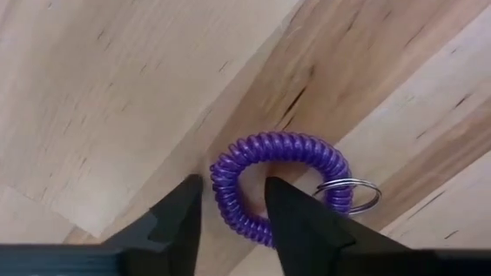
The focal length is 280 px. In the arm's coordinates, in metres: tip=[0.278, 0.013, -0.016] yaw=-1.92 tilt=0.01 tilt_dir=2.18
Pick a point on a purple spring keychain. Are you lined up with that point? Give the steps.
Purple spring keychain: at (282, 144)
Spot straight below the gripper: (240, 190)
Offset right in the image ≈ 0.011 m
Offset up in the image ≈ 0.024 m
Image right, in the arm's axes = (cos(yaw), sin(yaw)) = (cos(-1.92), sin(-1.92)) = (-0.342, -0.940)
Image up, in the arm's axes = (-sin(yaw), cos(yaw)) = (0.940, -0.342)
Move = offset right × image right + offset up × image up = 0.011 × (-0.342, -0.940) + 0.024 × (0.940, -0.342) = (0.019, -0.019) m
Target = tip + move = (0.278, 0.013) + (0.019, -0.019) = (0.297, -0.006) m
Length of the move = √(0.019² + (-0.019)²) = 0.027 m
Lined up (within 0.02 m)? 0.027 ≥ 0.02, so no
